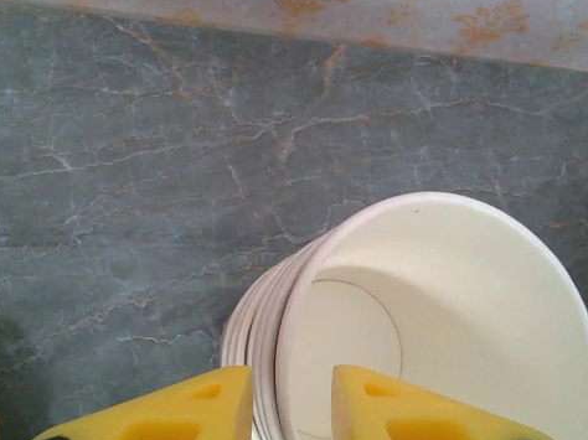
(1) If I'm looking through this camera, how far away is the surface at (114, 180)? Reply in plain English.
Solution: The camera sees the surface at (114, 180) at a depth of 11.5 inches.
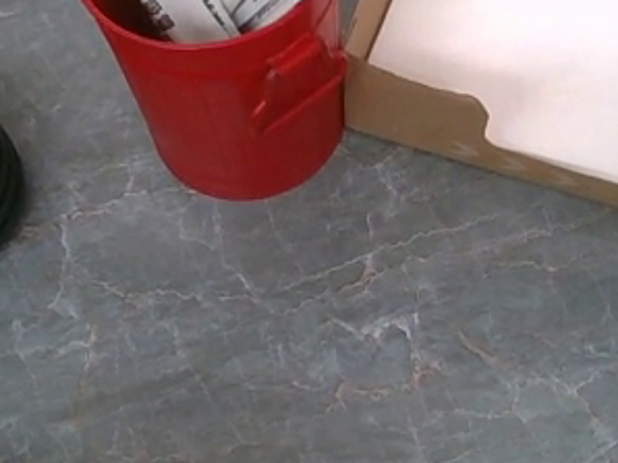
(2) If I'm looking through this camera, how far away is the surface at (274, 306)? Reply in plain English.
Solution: The camera sees the surface at (274, 306) at a depth of 13.5 inches.
